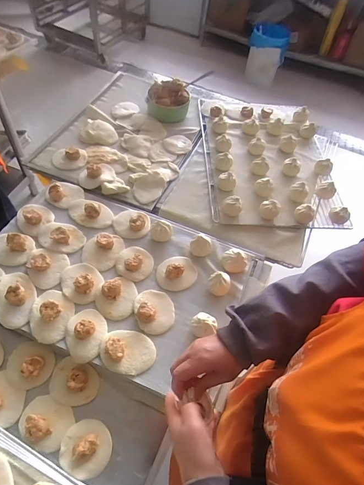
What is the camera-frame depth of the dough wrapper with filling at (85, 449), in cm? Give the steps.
Opposite edges: (85, 418), (85, 480)
Real span parallel to the image plane ≈ 11.0 cm
Span in pixels = 480 − 418 = 62 px
Focal length ≈ 310 px
Depth = focal length × real span / span in pixels = 310 × 11.0 / 62 = 55.0 cm
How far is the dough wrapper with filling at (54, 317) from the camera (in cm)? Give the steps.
Opposite edges: (52, 289), (52, 344)
Real span parallel to the image plane ≈ 11.2 cm
Span in pixels = 344 − 289 = 55 px
Depth = focal length × real span / span in pixels = 310 × 11.2 / 55 = 63.1 cm
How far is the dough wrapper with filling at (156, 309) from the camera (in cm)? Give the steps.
Opposite edges: (153, 289), (153, 335)
Real span parallel to the image plane ≈ 9.9 cm
Span in pixels = 335 − 289 = 46 px
Depth = focal length × real span / span in pixels = 310 × 9.9 / 46 = 66.7 cm
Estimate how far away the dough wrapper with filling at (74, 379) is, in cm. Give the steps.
Opposite edges: (52, 374), (97, 393)
Real span parallel to the image plane ≈ 9.8 cm
Span in pixels = √((97 − 52)² + (393 − 374)²) = 49 px
Depth = focal length × real span / span in pixels = 310 × 9.8 / 49 = 62.0 cm
